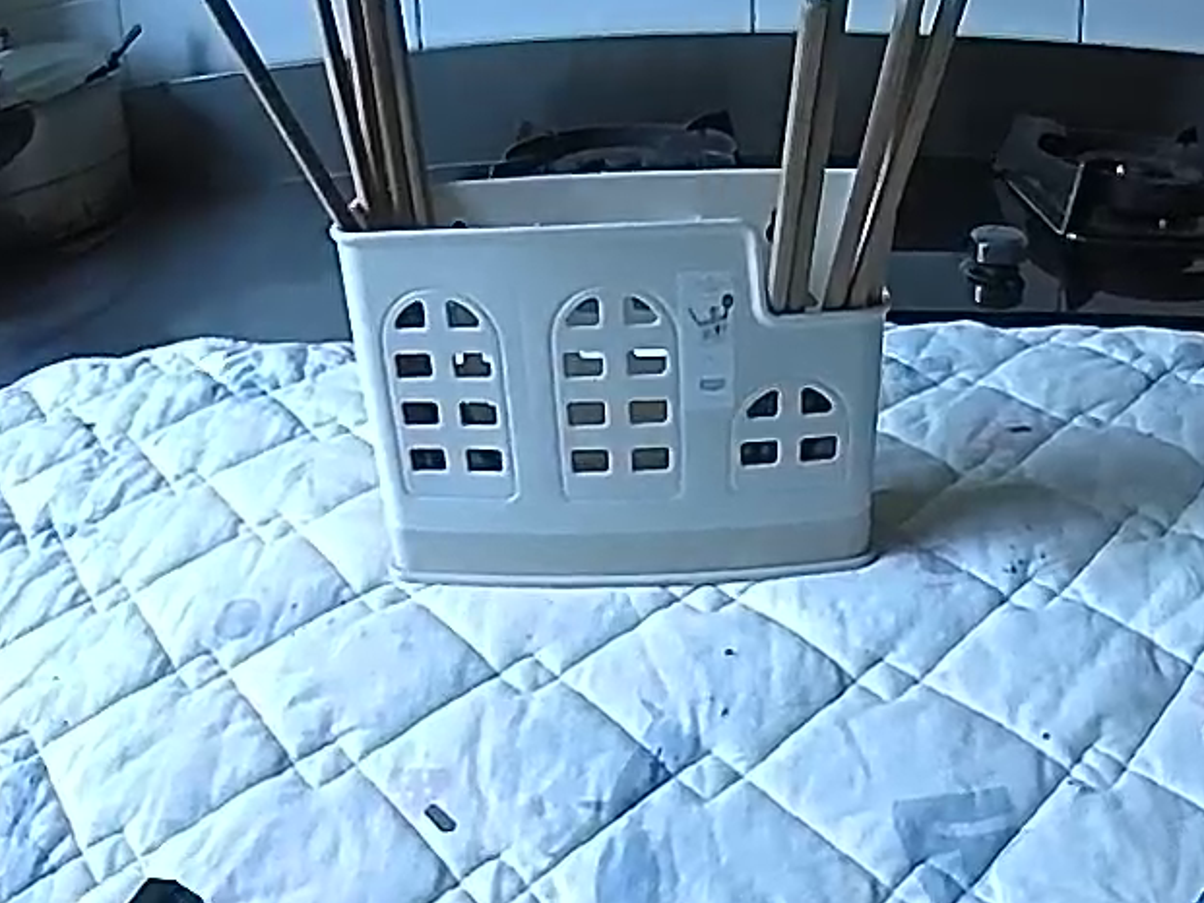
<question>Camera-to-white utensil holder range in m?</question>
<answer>0.420</answer>
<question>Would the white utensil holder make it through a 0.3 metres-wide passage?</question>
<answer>Yes</answer>
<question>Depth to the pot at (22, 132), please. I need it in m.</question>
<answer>0.892</answer>
